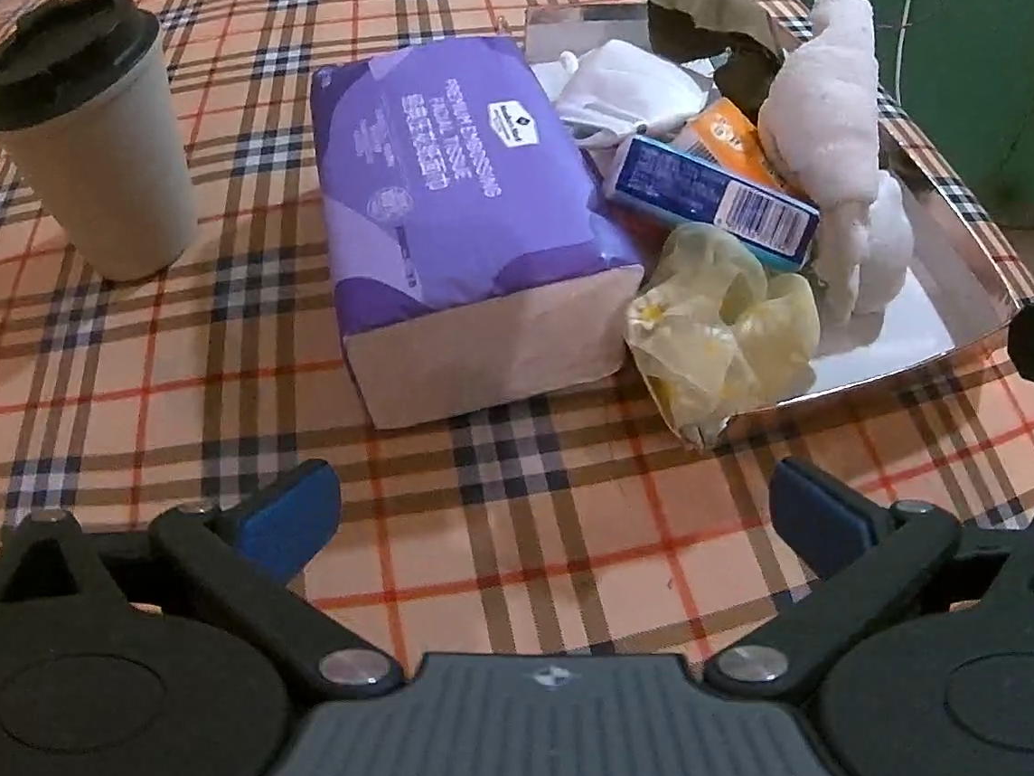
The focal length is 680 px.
What's the grasp width for the purple tissue pack?
1. 9.0 cm
2. 19.3 cm
3. 88.3 cm
4. 41.3 cm
Answer: 1
How far is the white face mask located at (623, 86) located from the crumpled yellow bag located at (709, 331)?
1. 8.2 cm
2. 14.3 cm
3. 4.7 cm
4. 24.8 cm
Answer: 2
The white rolled towel or the blue box: which one is farther away from the camera?
1. the white rolled towel
2. the blue box
Answer: 1
So which is further, the crumpled yellow bag or the white face mask?
1. the crumpled yellow bag
2. the white face mask
Answer: 2
Report the depth value at the orange packet.
1. 27.7 cm
2. 14.6 cm
Answer: 1
What distance is there between the silver tray located at (953, 245) and the blue box located at (709, 192)?
1. 18.0 cm
2. 9.7 cm
3. 33.1 cm
4. 5.3 cm
Answer: 1
